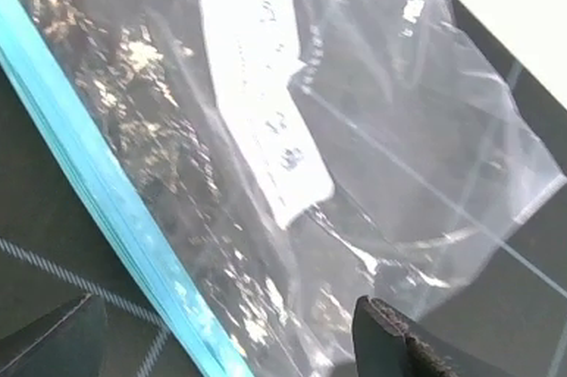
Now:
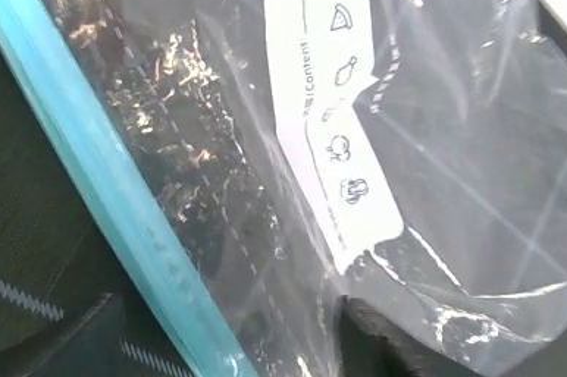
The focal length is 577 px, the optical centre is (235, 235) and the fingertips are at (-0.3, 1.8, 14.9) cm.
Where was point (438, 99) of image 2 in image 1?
[365, 83]
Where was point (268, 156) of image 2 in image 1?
[213, 129]
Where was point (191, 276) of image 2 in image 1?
[152, 228]
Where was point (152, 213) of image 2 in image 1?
[117, 175]
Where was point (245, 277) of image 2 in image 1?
[198, 230]
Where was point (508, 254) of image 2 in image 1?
[430, 211]
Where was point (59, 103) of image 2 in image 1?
[39, 88]
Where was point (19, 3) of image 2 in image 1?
[3, 6]
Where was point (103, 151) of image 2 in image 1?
[75, 124]
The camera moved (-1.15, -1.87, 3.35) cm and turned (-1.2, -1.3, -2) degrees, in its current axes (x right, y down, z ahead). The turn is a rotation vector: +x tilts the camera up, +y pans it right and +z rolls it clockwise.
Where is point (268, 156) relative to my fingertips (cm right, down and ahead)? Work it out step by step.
Match in image 1: (213, 129)
Lens distortion: small
Corrected for the turn = (213, 129) rotated by (1.2, 1.3, 2) degrees = (230, 116)
Shift in y = 116 − 156 = -40 px
Pixels from centre = 116 − 235 = -119 px
Depth = (focal length × move down − pixels from centre × move ahead) / shift = (577 × (-1.87) − (-119) × 3.35) / (-40) = (-1078.99 − (-398.65)) / (-40) = -680.34 / (-40) = 17.0 cm
Right of the camera = (x − centre x) × depth / focal length = (268 − 235) × 17.0 / 577 = 1.0 cm
Down from the camera = (y − centre y) × depth / focal length = (156 − 235) × 17.0 / 577 = -2.3 cm
Offset = (right, down, depth) − fingertips = (1.0, -2.3, 17.0) − (-0.3, 1.8, 14.9) = (1.3, -4.1, 2.1) cm
If I closed now, would that point be between the fingertips? no
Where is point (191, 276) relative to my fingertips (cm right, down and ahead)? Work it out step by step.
Match in image 1: (152, 228)
Lens distortion: small
Corrected for the turn = (152, 228) rotated by (1.2, 1.3, 2) degrees = (166, 213)
Shift in y = 213 − 276 = -63 px
Pixels from centre = 213 − 235 = -22 px
Depth = (focal length × move down − pixels from centre × move ahead) / shift = (577 × (-1.87) − (-22) × 3.35) / (-63) = (-1078.99 − (-73.7)) / (-63) = -1005.29 / (-63) = 16.0 cm
Right of the camera = (x − centre x) × depth / focal length = (191 − 235) × 16.0 / 577 = -1.2 cm
Down from the camera = (y − centre y) × depth / focal length = (276 − 235) × 16.0 / 577 = 1.1 cm
Offset = (right, down, depth) − fingertips = (-1.2, 1.1, 16.0) − (-0.3, 1.8, 14.9) = (-0.9, -0.7, 1.1) cm
If I closed now, would that point be between the fingertips? maybe
